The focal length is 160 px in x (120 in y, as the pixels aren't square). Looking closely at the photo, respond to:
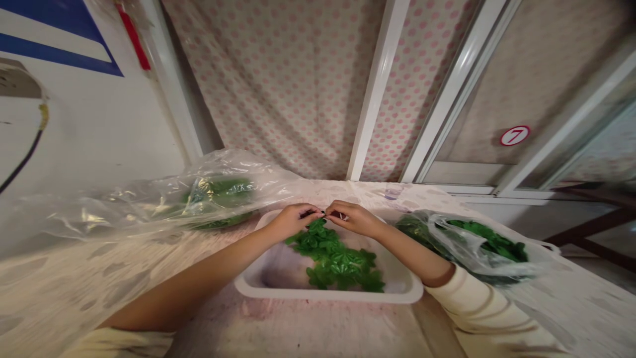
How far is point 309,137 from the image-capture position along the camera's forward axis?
2.540 feet

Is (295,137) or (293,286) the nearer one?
(293,286)

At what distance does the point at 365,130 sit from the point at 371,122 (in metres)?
0.043

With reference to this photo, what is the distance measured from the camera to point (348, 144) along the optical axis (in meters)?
0.789

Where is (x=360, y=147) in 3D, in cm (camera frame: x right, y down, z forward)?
(22.0, -18.8, 69.9)

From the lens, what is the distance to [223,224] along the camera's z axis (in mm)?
379

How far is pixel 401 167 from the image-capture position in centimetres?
86.2

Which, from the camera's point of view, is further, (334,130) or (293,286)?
(334,130)

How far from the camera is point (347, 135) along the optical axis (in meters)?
0.764

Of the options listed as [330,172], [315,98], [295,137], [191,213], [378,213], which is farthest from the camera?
[330,172]

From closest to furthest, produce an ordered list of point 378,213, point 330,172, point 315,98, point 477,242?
point 477,242 < point 378,213 < point 315,98 < point 330,172

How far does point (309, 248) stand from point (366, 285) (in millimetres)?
130

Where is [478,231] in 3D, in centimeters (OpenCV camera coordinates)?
(35.2, 14.5, 32.8)

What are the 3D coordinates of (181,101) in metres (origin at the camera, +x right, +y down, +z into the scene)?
(-0.527, -0.419, 0.628)

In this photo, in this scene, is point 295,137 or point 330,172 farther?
point 330,172

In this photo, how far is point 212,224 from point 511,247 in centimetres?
65.0

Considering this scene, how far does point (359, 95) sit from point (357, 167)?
0.410 m

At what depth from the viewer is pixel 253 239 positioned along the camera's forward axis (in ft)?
0.833

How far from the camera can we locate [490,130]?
72.7cm

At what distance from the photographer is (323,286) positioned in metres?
0.279

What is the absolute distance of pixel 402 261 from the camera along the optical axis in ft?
0.845

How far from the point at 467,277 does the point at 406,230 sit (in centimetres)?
13.5

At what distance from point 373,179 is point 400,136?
12.96 inches
